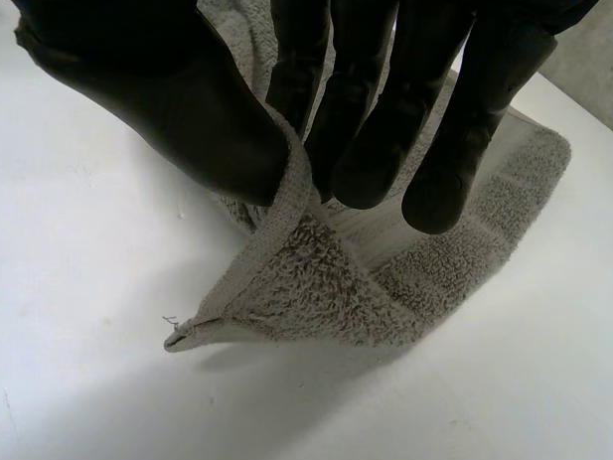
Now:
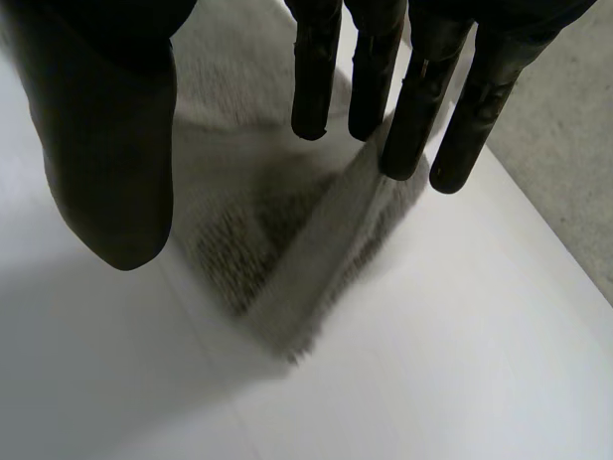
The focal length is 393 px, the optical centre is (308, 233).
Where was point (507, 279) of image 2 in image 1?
out of view
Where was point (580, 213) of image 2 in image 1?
out of view
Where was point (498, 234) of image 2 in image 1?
out of view
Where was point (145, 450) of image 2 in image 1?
out of view
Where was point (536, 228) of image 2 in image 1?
out of view
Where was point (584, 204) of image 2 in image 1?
out of view
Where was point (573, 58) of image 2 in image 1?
out of view
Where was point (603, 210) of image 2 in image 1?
out of view
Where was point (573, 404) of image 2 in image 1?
out of view
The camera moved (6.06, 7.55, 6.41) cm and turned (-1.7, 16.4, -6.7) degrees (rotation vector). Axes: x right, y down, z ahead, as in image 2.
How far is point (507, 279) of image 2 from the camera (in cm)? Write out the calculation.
Match in image 1: out of view, so can't triangulate
Depth by eye ~ 38.1 cm
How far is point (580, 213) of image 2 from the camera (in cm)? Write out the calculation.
Match in image 1: out of view, so can't triangulate
Depth by eye ~ 51.2 cm
